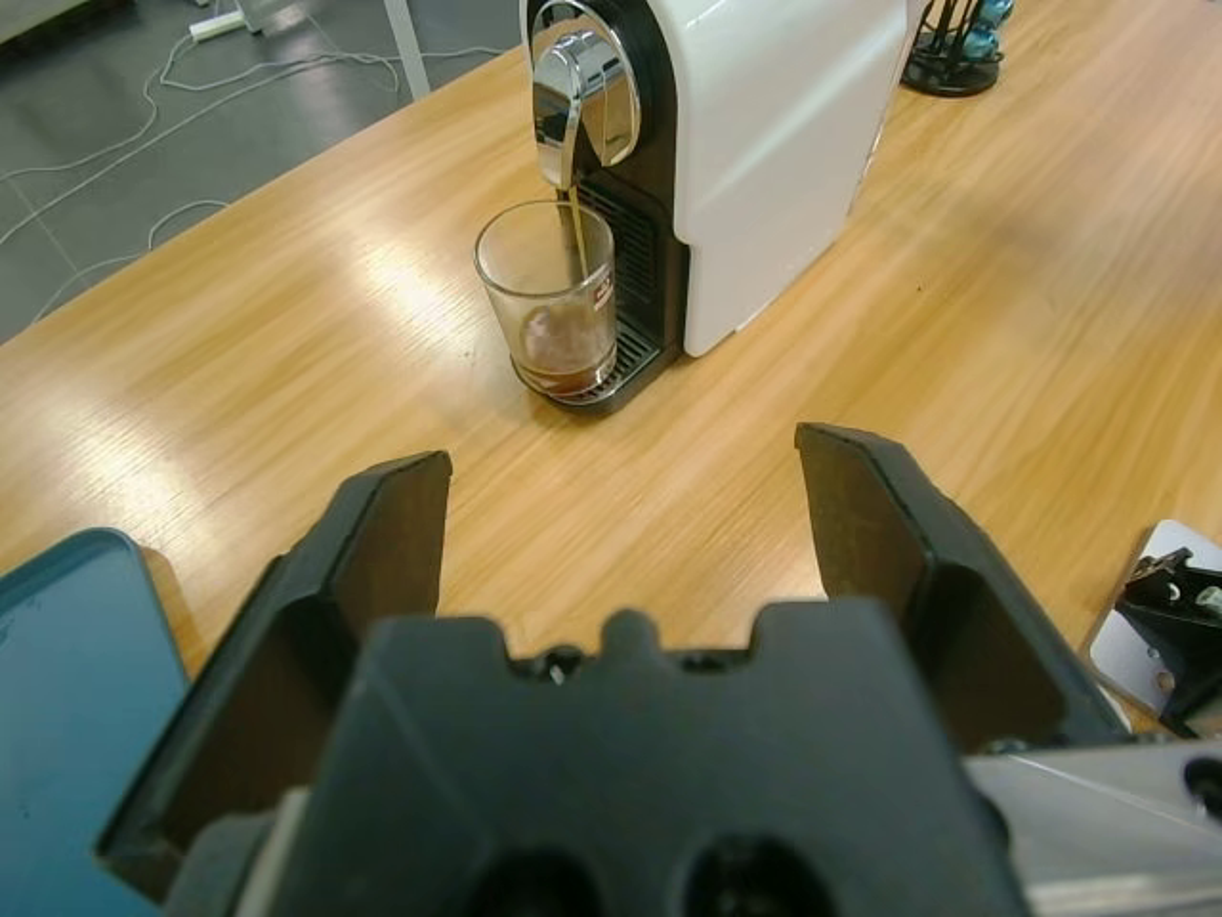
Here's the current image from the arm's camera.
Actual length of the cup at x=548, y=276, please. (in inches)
About 4.1 inches.
